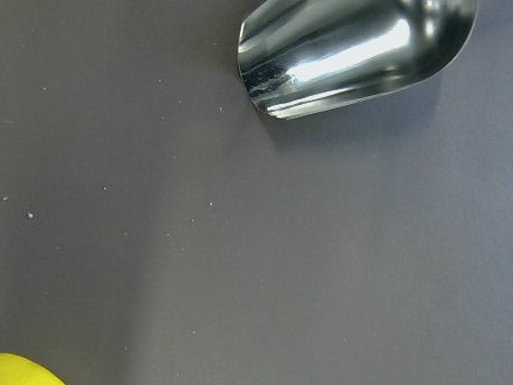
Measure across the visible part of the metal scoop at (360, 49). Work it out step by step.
Physical size: about 13.8 cm
Edges: (238, 49), (461, 49)
Size in pixels = 461 - 238 = 223 px
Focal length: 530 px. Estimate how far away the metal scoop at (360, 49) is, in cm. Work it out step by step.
Distance from the camera = focal length * physical size / size in pixels = 530 * 13.8 / 223 = 32.8 cm
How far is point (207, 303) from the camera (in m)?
0.358
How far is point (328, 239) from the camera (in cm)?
36.0
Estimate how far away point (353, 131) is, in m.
0.358
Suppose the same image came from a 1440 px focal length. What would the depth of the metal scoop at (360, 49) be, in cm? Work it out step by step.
Distance from the camera = focal length * physical size / size in pixels = 1440 * 13.8 / 223 = 89.1 cm
